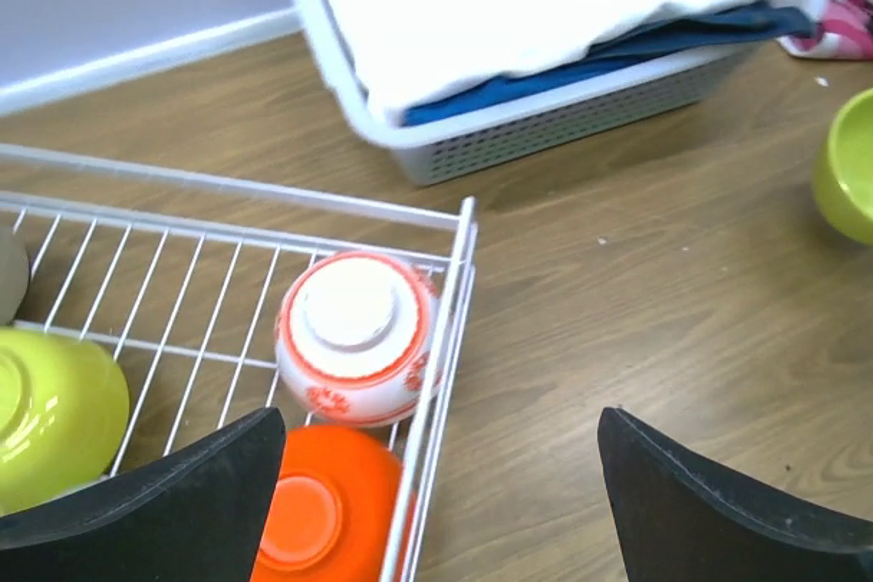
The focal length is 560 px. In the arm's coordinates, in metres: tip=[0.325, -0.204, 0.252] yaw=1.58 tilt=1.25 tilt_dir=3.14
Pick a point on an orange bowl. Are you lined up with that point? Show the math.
Orange bowl: at (318, 568)
Going straight down, the gripper lands at: (442, 511)
Gap right in the picture ≈ -0.058 m
Gap up in the picture ≈ -0.035 m
Picture right, in the arm's axes = (cos(yaw), sin(yaw)) = (cos(1.58), sin(1.58)) = (-0.009, 1.000)
Picture up, in the arm's axes = (-sin(yaw), cos(yaw)) = (-1.000, -0.009)
Move = gap right * picture right + gap up * picture up = -0.058 * (-0.009, 1.000) + (-0.035) * (-1.000, -0.009) = (0.036, -0.058) m
New position = tip + move = (0.325, -0.204) + (0.036, -0.058) = (0.361, -0.262) m
Distance to move = sqrt(0.036^2 + (-0.058)^2) = 0.068 m
Lined up (within 0.02 m)? 0.068 >= 0.02, so no
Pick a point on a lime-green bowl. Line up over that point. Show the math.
Lime-green bowl: at (866, 173)
Going straight down, the gripper lands at: (442, 511)
Gap right in the picture ≈ 0.317 m
Gap up in the picture ≈ 0.240 m
Picture right, in the arm's axes = (cos(yaw), sin(yaw)) = (cos(1.58), sin(1.58)) = (-0.009, 1.000)
Picture up, in the arm's axes = (-sin(yaw), cos(yaw)) = (-1.000, -0.009)
Move = gap right * picture right + gap up * picture up = 0.317 * (-0.009, 1.000) + 0.240 * (-1.000, -0.009) = (-0.243, 0.315) m
New position = tip + move = (0.325, -0.204) + (-0.243, 0.315) = (0.082, 0.111) m
Distance to move = sqrt((-0.243)^2 + 0.315^2) = 0.398 m
Already lined up (within 0.02 m)? 0.398 >= 0.02, so no
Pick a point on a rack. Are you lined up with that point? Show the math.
Rack: at (154, 286)
Going straight down, the gripper lands at: (442, 511)
Gap right in the picture ≈ -0.218 m
Gap up in the picture ≈ 0.162 m
Picture right, in the arm's axes = (cos(yaw), sin(yaw)) = (cos(1.58), sin(1.58)) = (-0.009, 1.000)
Picture up, in the arm's axes = (-sin(yaw), cos(yaw)) = (-1.000, -0.009)
Move = gap right * picture right + gap up * picture up = -0.218 * (-0.009, 1.000) + 0.162 * (-1.000, -0.009) = (-0.160, -0.219) m
New position = tip + move = (0.325, -0.204) + (-0.160, -0.219) = (0.165, -0.423) m
Distance to move = sqrt((-0.160)^2 + (-0.219)^2) = 0.271 m
Lined up (within 0.02 m)? 0.271 >= 0.02, so no
